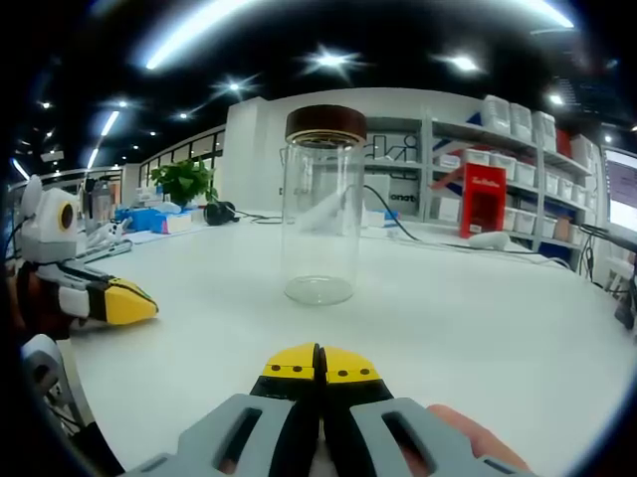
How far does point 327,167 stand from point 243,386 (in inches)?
6.60

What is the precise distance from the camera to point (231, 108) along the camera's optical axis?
9.100 ft

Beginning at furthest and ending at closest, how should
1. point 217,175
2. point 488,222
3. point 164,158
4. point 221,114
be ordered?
point 164,158
point 217,175
point 221,114
point 488,222

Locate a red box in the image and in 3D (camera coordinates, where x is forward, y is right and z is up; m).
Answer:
(483,199), at (0.556, 0.520, 0.155)

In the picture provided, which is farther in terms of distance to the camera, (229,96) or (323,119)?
(229,96)

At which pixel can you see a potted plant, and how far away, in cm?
(184, 184), 68.3 cm

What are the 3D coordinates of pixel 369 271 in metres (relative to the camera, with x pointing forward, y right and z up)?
(0.283, 0.057, -0.037)

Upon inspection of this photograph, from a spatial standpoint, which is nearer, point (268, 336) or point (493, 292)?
point (268, 336)

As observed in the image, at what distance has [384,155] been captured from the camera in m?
2.496

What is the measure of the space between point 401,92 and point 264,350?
3181 millimetres

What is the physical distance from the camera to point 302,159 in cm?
16.9

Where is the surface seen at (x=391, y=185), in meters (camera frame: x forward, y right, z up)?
(2.539, 0.811, 0.767)

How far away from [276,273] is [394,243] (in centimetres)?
30.5

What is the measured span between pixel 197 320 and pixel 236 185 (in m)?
3.313

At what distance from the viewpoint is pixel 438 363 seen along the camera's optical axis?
0.355ft

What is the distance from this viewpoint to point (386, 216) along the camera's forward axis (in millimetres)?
752

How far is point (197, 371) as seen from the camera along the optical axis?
9.1cm

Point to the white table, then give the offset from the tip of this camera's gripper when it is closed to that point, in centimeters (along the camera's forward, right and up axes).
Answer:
(478, 298), offset (6.6, 16.2, -0.7)

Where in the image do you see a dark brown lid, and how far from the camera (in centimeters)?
(325, 122), 15.0 centimeters

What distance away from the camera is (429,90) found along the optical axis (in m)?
2.069

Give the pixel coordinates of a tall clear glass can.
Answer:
(320,214)

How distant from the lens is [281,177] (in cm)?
298.4
